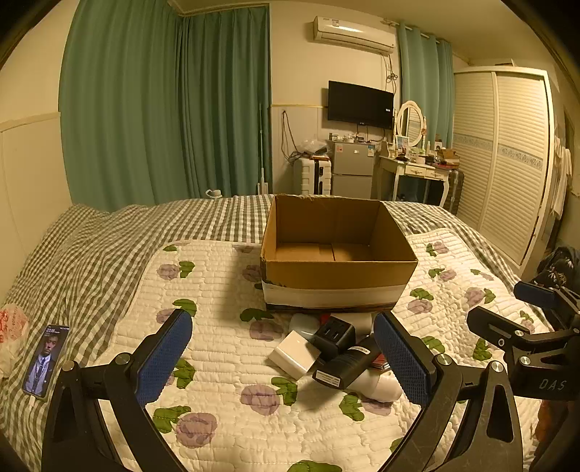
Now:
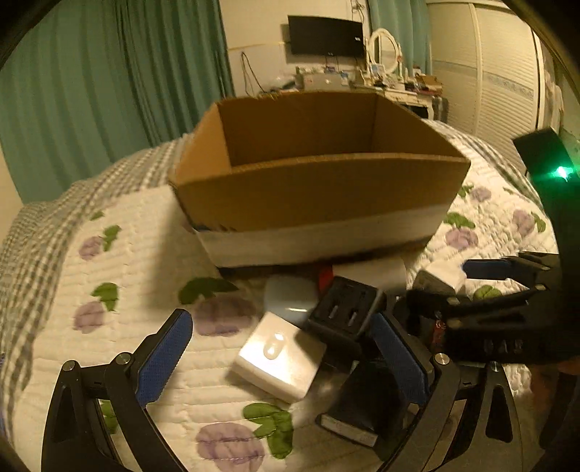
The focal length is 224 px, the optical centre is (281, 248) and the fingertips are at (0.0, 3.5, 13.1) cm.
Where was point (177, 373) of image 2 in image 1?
[235, 355]
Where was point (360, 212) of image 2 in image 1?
[349, 287]
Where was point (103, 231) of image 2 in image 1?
[178, 262]
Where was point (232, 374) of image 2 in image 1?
[268, 360]
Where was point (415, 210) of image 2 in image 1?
[384, 287]
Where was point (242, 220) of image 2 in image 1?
[291, 283]
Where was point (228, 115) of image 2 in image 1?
[281, 208]
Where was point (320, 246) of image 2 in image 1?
[327, 301]
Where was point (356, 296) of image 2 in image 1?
[339, 326]
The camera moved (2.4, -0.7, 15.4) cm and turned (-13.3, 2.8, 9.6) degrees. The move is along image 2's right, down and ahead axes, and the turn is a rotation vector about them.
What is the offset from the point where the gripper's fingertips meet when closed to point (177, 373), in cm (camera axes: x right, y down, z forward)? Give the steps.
Same point in image 1: (235, 355)
Lens distortion: too large to triangulate
Depth ≈ 13.4 cm
Right of the camera ≈ -7.7 cm
Down from the camera ≈ 9.2 cm
From the fingertips = (right, down, depth) − fingertips = (-7.7, 9.2, 13.4) − (0.0, 3.5, 13.1) = (-7.7, 5.7, 0.3) cm
Would closing now pinch that exact spot? no
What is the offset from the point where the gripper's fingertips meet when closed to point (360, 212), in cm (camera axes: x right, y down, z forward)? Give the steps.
Same point in image 1: (349, 287)
Lens distortion: too large to triangulate
Depth ≈ 14.4 cm
Right of the camera ≈ 5.3 cm
Down from the camera ≈ -2.5 cm
From the fingertips = (right, down, depth) − fingertips = (5.3, -2.5, 14.4) − (0.0, 3.5, 13.1) = (5.3, -6.0, 1.3) cm
Would closing now pinch that exact spot? no
